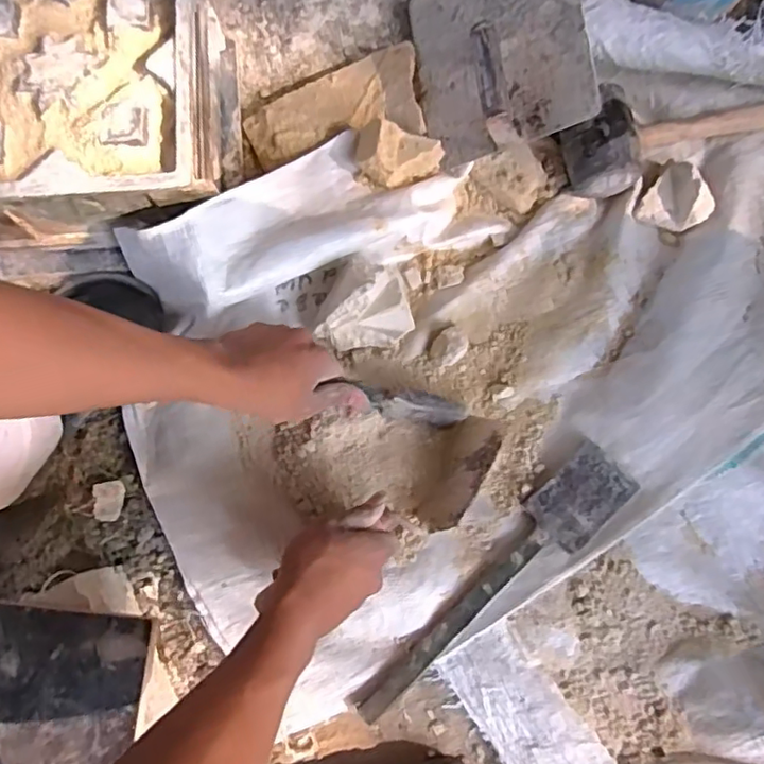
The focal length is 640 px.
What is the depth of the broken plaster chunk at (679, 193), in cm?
64.0
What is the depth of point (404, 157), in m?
0.614
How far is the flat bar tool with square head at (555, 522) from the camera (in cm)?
57.9
